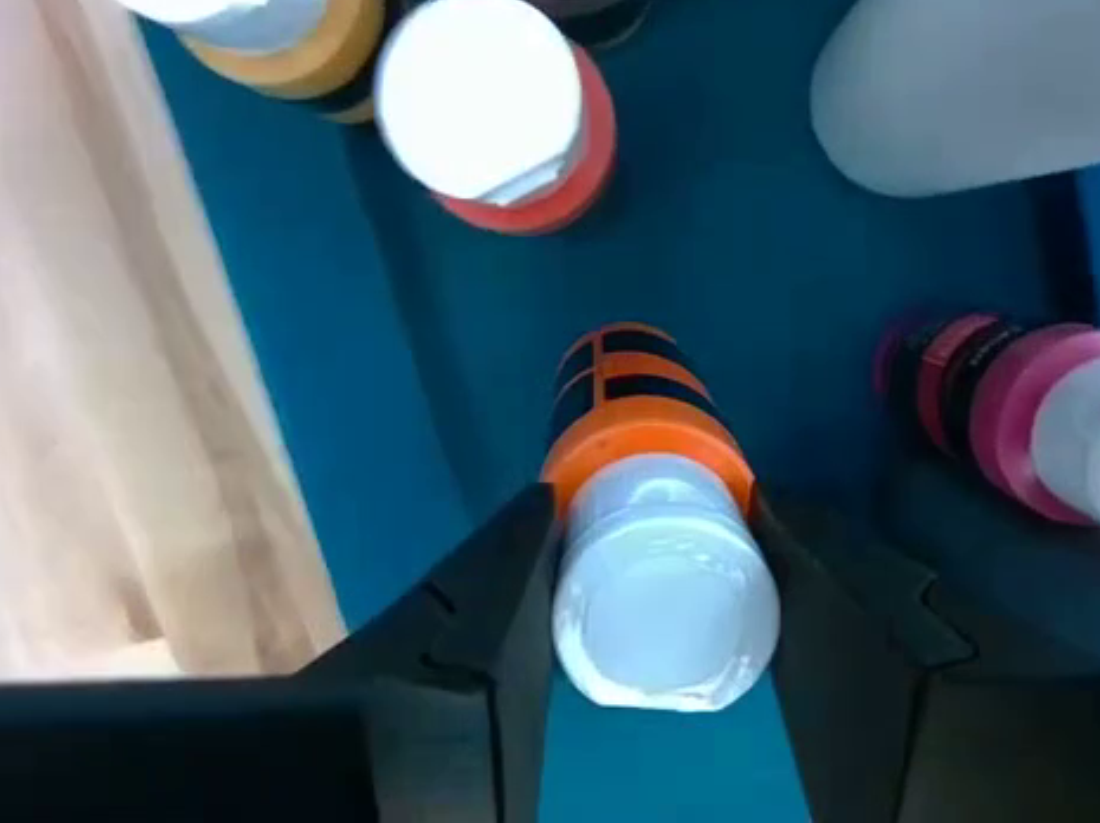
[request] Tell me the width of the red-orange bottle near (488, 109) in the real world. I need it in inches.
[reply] 1.0 in
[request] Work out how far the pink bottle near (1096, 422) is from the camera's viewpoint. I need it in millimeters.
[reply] 109 mm
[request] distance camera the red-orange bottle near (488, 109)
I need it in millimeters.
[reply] 101 mm
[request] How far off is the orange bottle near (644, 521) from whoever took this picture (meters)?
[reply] 0.087 m
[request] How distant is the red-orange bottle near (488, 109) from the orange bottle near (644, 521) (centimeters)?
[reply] 5.7 cm
